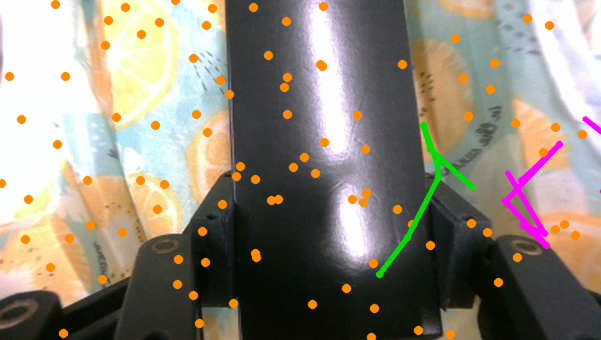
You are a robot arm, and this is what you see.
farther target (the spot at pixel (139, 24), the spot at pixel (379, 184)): The spot at pixel (139, 24).
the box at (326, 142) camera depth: 85 mm.
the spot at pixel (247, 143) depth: 85 mm.
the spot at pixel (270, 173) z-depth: 84 mm.
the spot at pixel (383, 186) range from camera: 84 mm.
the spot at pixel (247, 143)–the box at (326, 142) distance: 22 mm.
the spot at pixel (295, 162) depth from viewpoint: 84 mm.
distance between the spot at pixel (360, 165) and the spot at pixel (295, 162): 18 mm.
